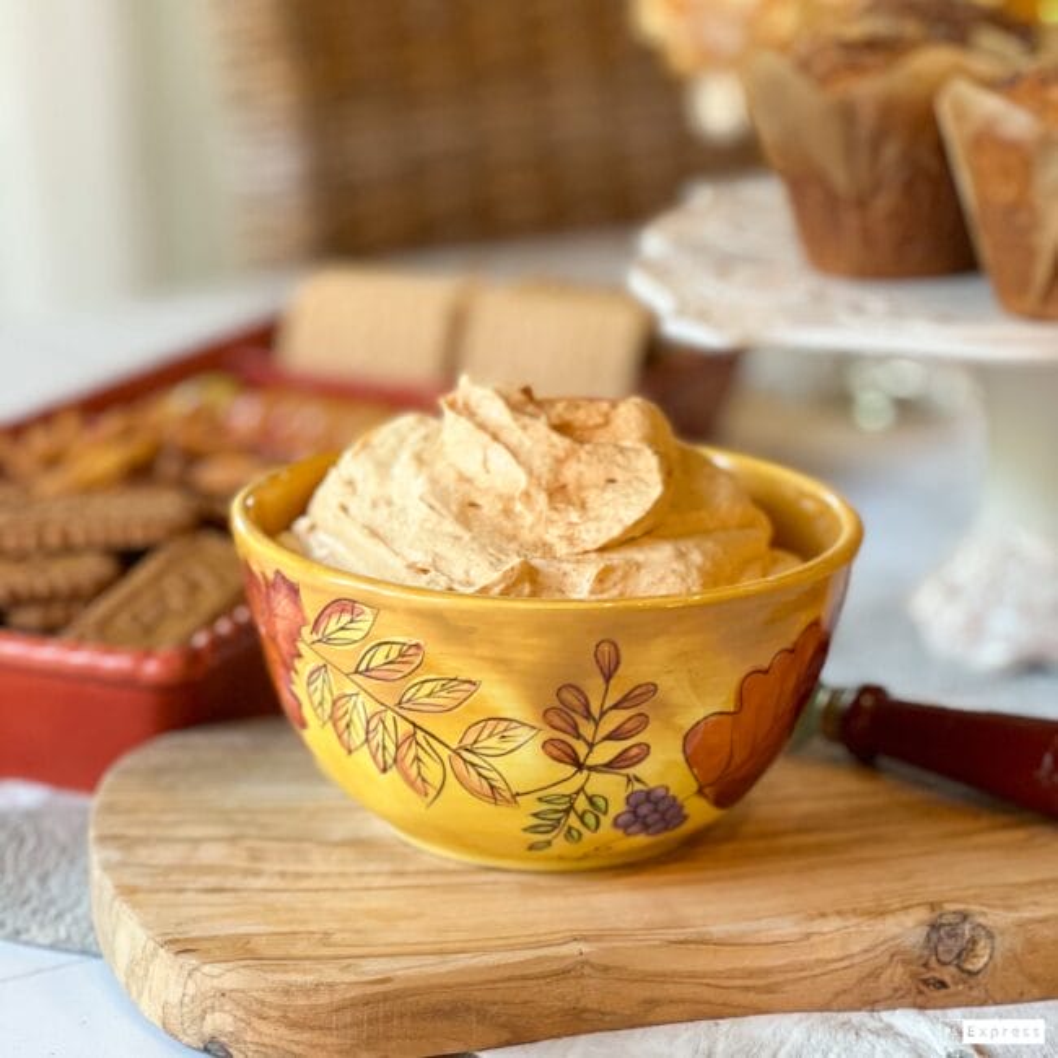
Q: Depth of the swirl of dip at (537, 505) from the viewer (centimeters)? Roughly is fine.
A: Around 54 cm
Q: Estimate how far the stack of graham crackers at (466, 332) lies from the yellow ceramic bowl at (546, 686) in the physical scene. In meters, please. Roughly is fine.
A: Around 0.44 m
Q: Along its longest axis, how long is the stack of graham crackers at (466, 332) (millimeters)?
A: Around 139 mm
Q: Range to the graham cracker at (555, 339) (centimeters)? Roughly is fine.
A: Around 91 cm
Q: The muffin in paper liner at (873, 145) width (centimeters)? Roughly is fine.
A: Around 7 cm
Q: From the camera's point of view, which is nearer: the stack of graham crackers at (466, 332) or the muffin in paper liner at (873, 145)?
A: The muffin in paper liner
